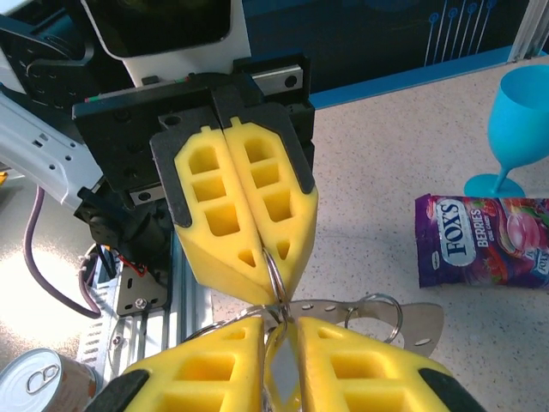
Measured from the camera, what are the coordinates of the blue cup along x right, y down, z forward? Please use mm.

(243, -91, 331)

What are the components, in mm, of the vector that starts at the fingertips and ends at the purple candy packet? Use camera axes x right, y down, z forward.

(231, 2, 295)

